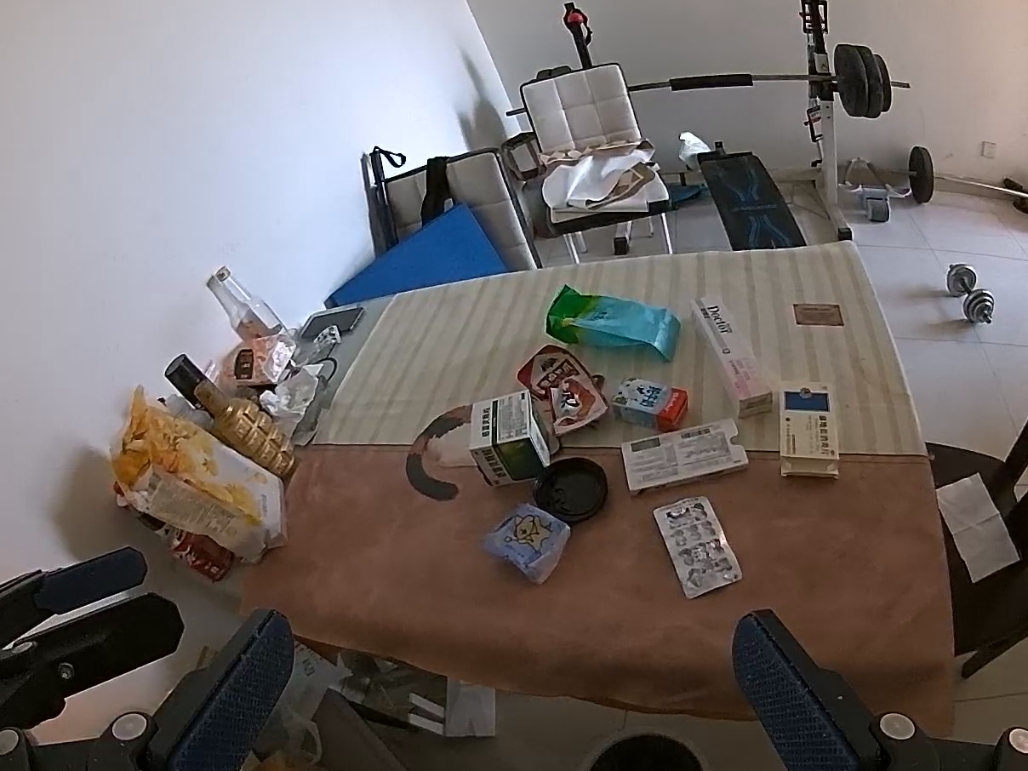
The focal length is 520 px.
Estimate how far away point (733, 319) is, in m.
0.716
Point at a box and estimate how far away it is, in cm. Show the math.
Position in the image: (510, 450)
Opposite edges: (493, 399), (519, 480)
Span in the image = sqrt((519 - 493)**2 + (480 - 399)**2) = 85 px
True span ~ 10.7 cm
Distance from the camera = focal length * true span / span in the image = 520 * 10.7 / 85 = 65.5 cm
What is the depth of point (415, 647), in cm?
58.8
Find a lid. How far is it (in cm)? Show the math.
Position in the image: (571, 488)
Opposite edges: (556, 516), (589, 459)
Span in the image = sqrt((589 - 556)**2 + (516 - 459)**2) = 66 px
True span ~ 8.4 cm
Distance from the camera = focal length * true span / span in the image = 520 * 8.4 / 66 = 66.2 cm
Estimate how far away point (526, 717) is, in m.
1.204
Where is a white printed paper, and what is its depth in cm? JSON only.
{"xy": [964, 493], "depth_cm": 72.2}
